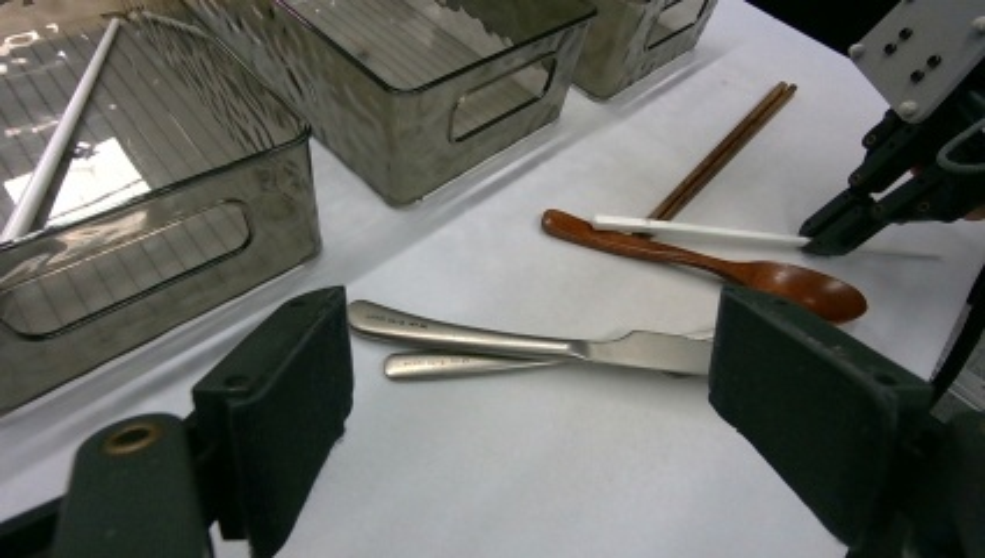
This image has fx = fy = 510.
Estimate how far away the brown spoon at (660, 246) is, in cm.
27.7
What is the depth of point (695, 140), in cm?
36.6
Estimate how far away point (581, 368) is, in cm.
24.4
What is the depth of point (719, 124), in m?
0.382
